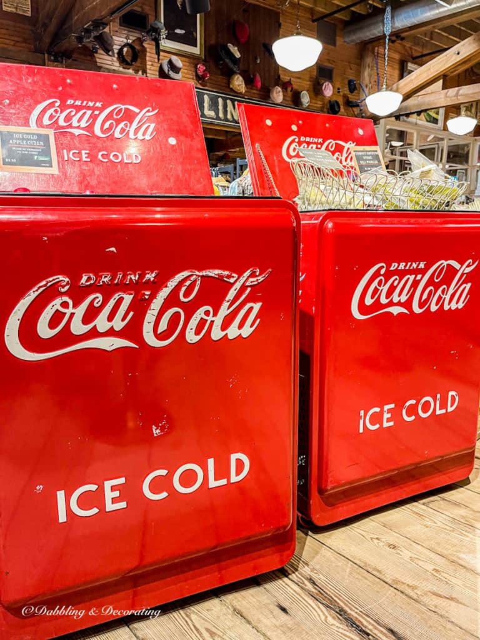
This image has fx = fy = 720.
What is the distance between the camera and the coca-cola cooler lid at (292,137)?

Depth: 219 cm.

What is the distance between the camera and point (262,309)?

Depth: 165 cm.

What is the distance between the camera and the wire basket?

Depth: 202 cm.

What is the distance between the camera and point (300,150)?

Depth: 218 cm.

